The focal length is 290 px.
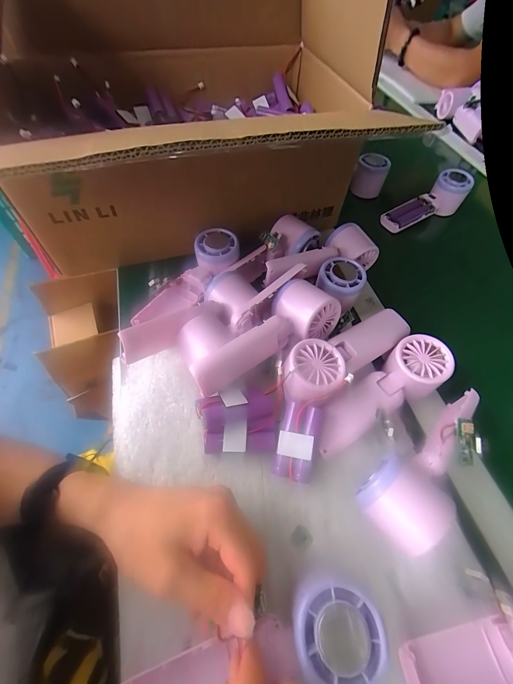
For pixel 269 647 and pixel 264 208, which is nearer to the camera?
pixel 269 647

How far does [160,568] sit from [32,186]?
1.144 feet

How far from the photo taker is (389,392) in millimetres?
291

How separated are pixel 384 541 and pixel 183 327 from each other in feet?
0.855

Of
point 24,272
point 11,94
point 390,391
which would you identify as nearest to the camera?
point 390,391

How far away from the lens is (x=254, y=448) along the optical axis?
0.887ft

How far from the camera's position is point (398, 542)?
8.21 inches

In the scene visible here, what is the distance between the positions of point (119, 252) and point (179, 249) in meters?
0.078

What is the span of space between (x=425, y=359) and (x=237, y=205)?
29.1 centimetres

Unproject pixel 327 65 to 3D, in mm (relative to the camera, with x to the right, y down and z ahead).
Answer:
(119, -461, 482)

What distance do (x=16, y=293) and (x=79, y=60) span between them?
1.301 meters

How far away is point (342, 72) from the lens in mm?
503

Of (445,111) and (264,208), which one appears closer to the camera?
(264,208)

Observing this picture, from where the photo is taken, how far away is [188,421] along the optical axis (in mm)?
289

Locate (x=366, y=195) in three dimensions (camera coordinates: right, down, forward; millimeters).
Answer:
(201, -266, 524)

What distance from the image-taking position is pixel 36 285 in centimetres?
67.4

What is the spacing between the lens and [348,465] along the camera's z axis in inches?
10.59

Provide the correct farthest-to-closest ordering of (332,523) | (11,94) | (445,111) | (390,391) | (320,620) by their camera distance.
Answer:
(445,111) > (11,94) > (390,391) > (332,523) > (320,620)

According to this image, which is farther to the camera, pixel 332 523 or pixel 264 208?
pixel 264 208

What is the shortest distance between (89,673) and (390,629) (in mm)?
248

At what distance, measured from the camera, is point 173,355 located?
32.1 cm

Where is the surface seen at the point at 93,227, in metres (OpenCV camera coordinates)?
(-0.191, -0.134, 0.337)

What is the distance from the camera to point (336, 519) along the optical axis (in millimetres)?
252
